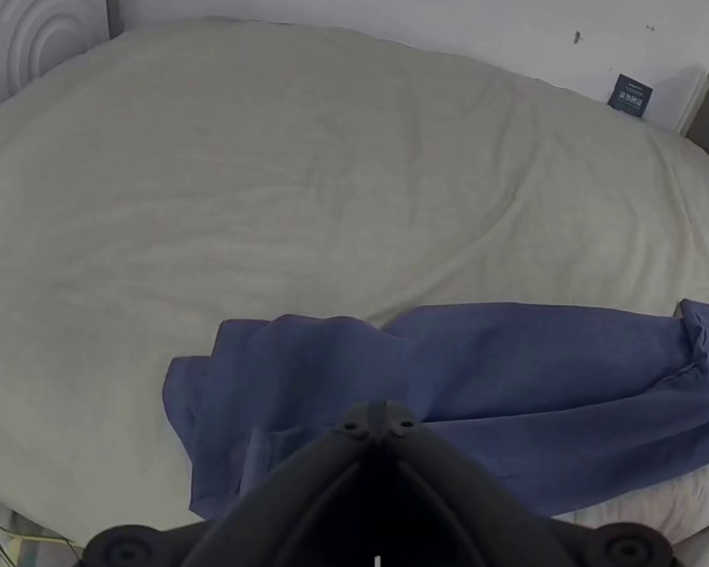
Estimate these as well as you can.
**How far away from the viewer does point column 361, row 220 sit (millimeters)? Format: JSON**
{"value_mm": 356}

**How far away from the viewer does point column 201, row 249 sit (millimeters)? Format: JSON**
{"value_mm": 307}

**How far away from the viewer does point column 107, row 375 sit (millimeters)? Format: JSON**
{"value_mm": 225}

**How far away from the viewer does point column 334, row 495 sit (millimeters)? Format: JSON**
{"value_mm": 69}

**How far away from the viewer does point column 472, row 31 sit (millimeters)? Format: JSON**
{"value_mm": 924}

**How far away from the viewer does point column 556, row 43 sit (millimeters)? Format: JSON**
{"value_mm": 906}

